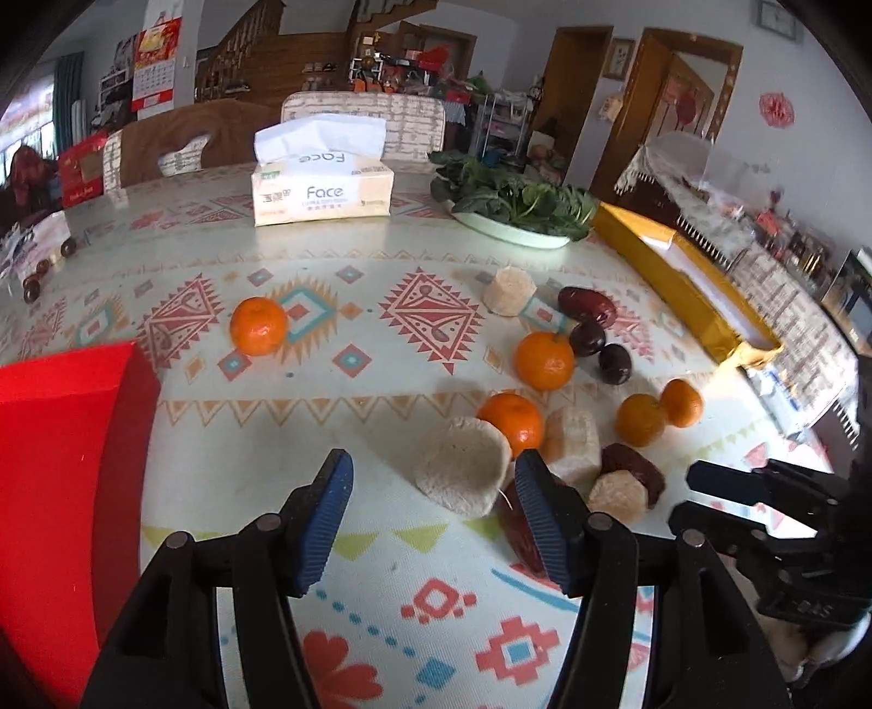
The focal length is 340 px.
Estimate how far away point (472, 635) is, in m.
0.103
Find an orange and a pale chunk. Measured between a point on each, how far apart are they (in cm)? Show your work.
Orange: pixel (510, 412), depth ~ 14.9 cm
Pale chunk: pixel (570, 449), depth ~ 14.2 cm
Offset in the image plane ~ 3.3 cm
Depth offset = 14.9 - 14.2 = 0.7 cm
Total distance = sqrt(offset in the image plane**2 + depth offset**2) = sqrt(3.3**2 + 0.7**2) = 3.4 cm
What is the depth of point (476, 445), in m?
0.130
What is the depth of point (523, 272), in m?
0.243
